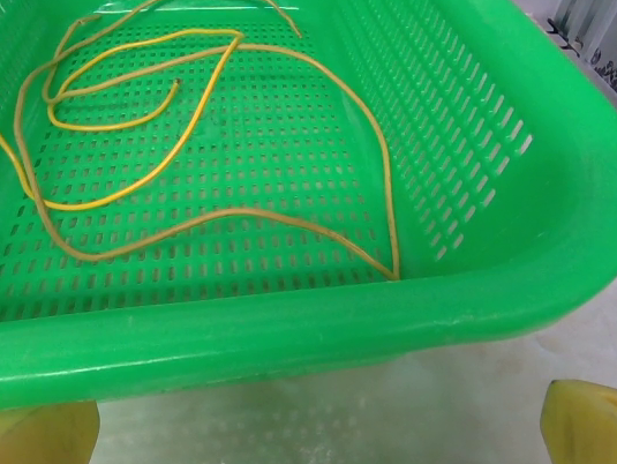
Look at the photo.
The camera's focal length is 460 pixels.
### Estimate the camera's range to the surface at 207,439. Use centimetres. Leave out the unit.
15.8

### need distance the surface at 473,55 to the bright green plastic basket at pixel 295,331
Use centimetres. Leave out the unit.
14.1

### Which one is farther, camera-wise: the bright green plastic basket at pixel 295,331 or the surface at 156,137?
surface at 156,137

